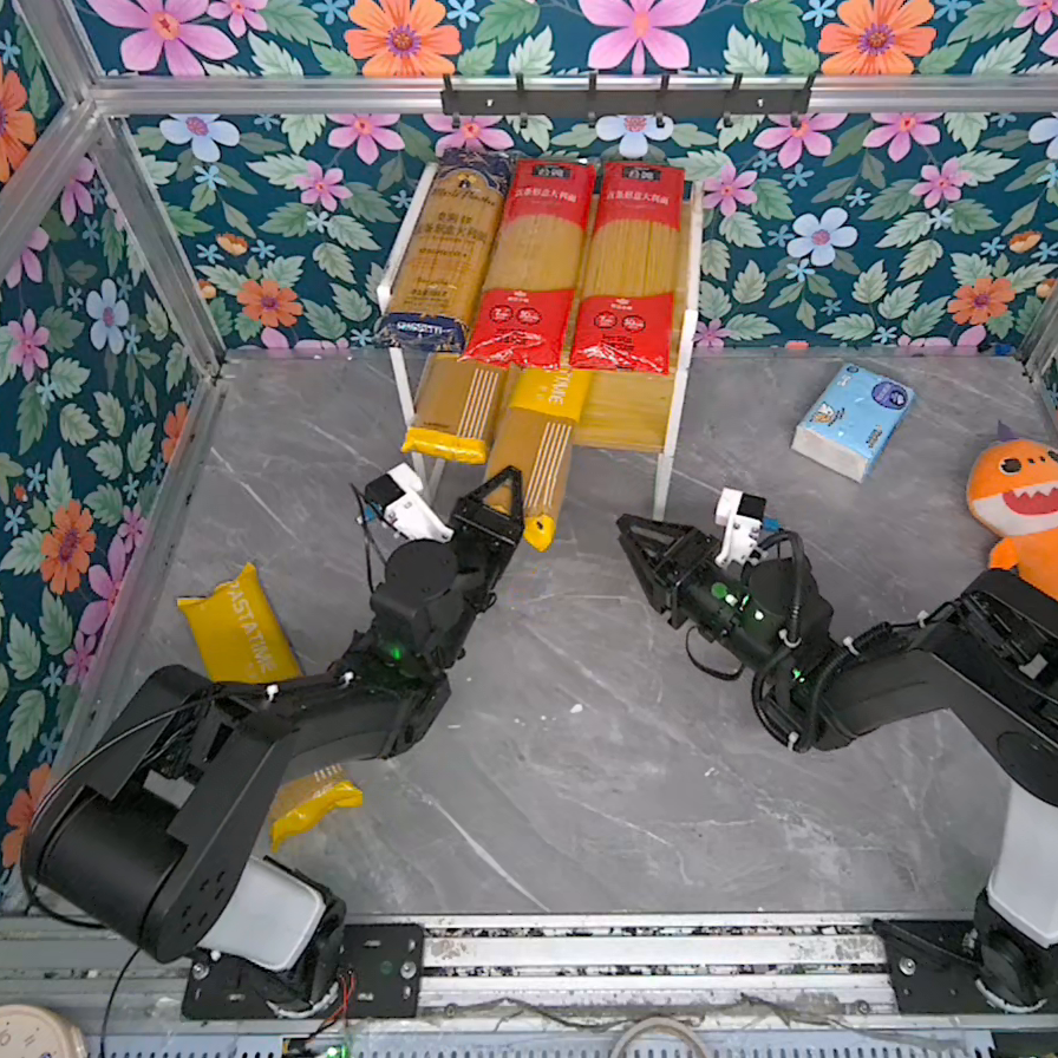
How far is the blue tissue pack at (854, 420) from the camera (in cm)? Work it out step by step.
Endpoints: (818, 397), (890, 442)
Actual span ≈ 10.3 cm
Span in pixels = √((890 − 818)² + (442 − 397)²) = 85 px
Focal length ≈ 860 px
Depth = focal length × actual span ÷ span in pixels = 860 × 10.3 ÷ 85 = 104.2 cm
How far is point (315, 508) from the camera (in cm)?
107.5
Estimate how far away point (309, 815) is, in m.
0.837
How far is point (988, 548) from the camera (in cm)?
100.3
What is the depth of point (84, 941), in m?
0.793
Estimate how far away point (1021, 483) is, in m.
0.978
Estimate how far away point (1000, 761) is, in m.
0.533
